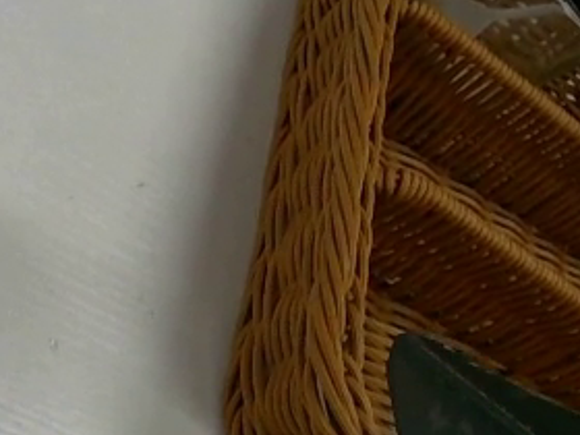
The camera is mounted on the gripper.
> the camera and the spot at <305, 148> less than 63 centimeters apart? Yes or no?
Yes
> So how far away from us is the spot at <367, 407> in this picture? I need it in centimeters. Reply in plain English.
The range from the camera to the spot at <367, 407> is 21.4 centimeters.
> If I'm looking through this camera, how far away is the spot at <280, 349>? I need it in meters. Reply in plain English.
The spot at <280, 349> sits 0.247 meters from the camera.
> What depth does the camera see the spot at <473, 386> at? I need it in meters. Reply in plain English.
From the viewpoint of this photo, the spot at <473, 386> is 0.115 meters away.
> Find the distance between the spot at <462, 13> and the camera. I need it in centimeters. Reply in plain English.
From where the picture was taken, the spot at <462, 13> is about 35.1 centimeters away.
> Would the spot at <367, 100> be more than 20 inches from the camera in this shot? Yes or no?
No
